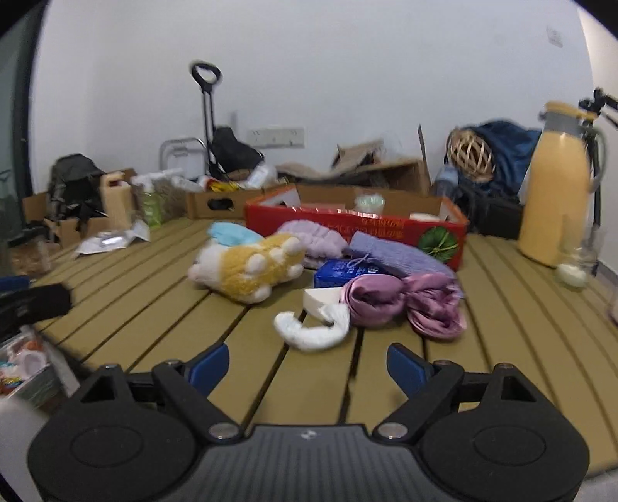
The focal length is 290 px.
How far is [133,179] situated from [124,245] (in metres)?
0.22

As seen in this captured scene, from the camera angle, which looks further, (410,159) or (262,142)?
(262,142)

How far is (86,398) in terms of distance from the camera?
2.37 inches

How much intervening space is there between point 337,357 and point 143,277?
0.965 feet

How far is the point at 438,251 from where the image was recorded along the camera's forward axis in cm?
35.4

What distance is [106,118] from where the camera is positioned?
45.72 inches

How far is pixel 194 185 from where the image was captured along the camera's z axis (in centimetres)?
60.6

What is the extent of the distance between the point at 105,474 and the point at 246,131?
1.27 meters

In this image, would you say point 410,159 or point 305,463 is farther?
point 410,159

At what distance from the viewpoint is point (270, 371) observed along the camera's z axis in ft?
0.68

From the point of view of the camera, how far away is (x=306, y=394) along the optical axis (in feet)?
0.61

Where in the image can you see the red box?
[355, 228]

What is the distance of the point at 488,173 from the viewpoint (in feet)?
2.55

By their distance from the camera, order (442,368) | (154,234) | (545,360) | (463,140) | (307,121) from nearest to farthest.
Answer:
(442,368)
(545,360)
(154,234)
(463,140)
(307,121)

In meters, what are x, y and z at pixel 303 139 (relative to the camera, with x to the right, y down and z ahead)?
(-0.025, -0.560, 1.060)

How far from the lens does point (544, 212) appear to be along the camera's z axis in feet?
1.19

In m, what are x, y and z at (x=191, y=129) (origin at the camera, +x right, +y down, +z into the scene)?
(-0.557, -0.702, 1.131)

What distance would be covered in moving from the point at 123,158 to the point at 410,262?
163.3 cm
